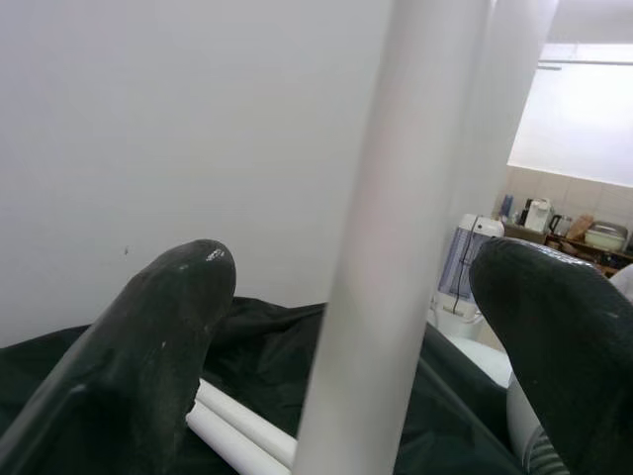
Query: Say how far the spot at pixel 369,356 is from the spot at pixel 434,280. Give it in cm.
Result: 2.7cm
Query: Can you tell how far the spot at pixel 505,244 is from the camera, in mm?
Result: 94mm
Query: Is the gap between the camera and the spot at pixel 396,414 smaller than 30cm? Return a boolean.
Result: true
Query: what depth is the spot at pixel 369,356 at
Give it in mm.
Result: 103mm
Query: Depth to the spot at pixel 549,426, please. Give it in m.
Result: 0.073m
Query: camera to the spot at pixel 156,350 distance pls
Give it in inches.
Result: 2.5in
